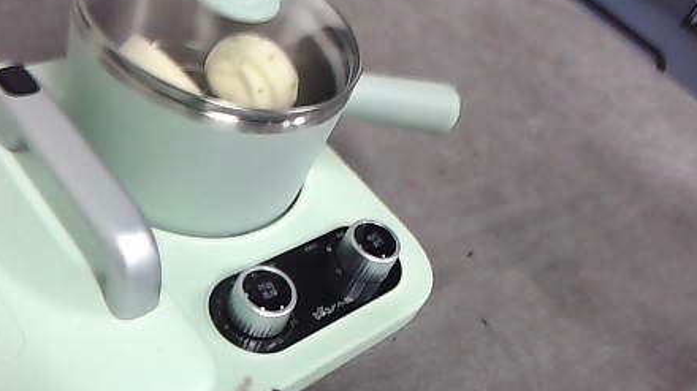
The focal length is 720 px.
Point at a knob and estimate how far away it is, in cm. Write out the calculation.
Location: (262, 298)
Endpoints: (262, 266), (262, 337)
Span in pixels = 337 - 266 = 71 px
Real span ≈ 3.7 cm
Depth = focal length * real span / span in pixels = 720 * 3.7 / 71 = 37.5 cm
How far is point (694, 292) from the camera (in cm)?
60.2
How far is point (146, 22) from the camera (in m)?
0.41
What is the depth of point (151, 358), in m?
0.31
